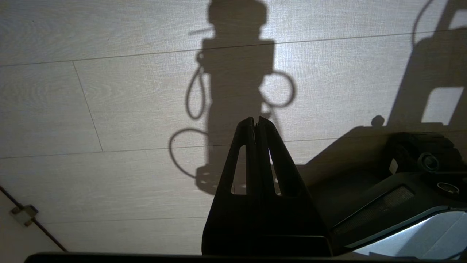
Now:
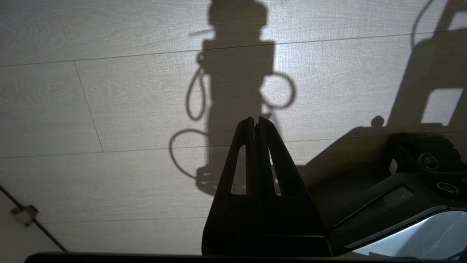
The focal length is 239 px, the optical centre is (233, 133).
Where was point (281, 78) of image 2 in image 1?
[281, 78]
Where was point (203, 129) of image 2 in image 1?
[203, 129]
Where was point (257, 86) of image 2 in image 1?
[257, 85]
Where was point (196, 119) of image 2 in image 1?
[196, 119]
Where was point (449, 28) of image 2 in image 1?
[450, 27]
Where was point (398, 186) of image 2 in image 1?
[399, 186]
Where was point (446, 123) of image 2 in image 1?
[446, 123]
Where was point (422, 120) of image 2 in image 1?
[422, 120]
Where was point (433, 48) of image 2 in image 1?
[434, 47]
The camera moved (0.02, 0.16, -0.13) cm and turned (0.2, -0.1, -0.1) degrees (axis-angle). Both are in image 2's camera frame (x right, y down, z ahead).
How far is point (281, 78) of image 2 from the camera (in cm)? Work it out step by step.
In image 1: (281, 78)
Lens distortion: small
Corrected for the turn = (281, 78) rotated by (-0.2, 0.1, 0.1) degrees = (281, 79)
Parallax in y = 79 - 78 = 1 px, too small to triangulate
Estimated depth ≈ 45.3 cm
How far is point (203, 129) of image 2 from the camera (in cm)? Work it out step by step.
In image 1: (203, 129)
Lens distortion: small
Corrected for the turn = (203, 129) rotated by (-0.2, 0.1, 0.1) degrees = (203, 130)
Parallax in y = 130 - 129 = 1 px, too small to triangulate
Estimated depth ≈ 49.8 cm
